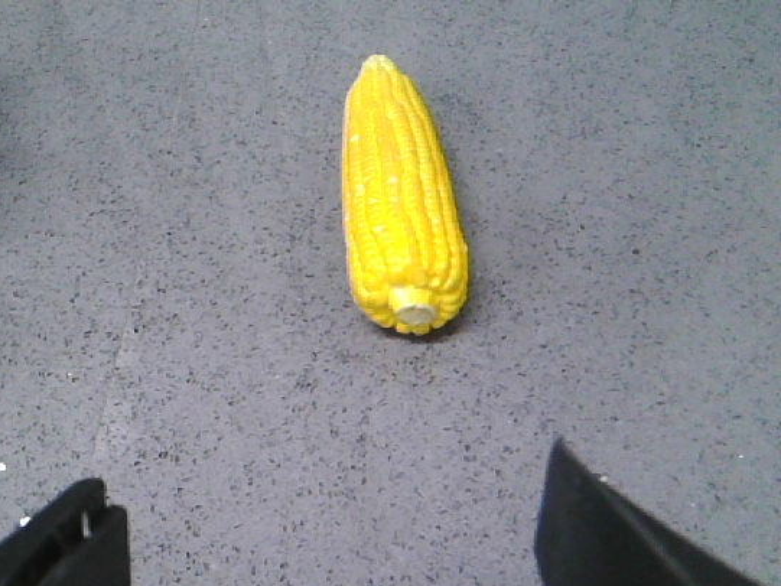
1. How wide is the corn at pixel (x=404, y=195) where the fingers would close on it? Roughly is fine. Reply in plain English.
Something like 5 cm.
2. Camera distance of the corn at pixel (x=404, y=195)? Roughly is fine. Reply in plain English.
The depth is 30 cm.
